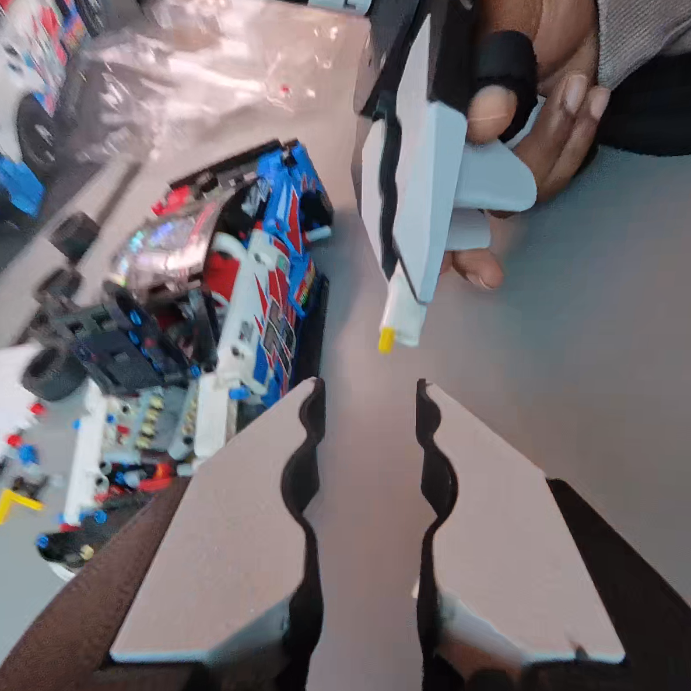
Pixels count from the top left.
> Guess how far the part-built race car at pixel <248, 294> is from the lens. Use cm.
24.6 cm, roughly.
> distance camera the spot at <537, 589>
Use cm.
About 6.5 cm from the camera.
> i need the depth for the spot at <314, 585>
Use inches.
Roughly 2.7 in.
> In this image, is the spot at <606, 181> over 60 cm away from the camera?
Nope.
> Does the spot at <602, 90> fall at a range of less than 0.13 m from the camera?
Nope.
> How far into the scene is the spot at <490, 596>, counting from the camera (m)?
Roughly 0.064 m from the viewpoint.
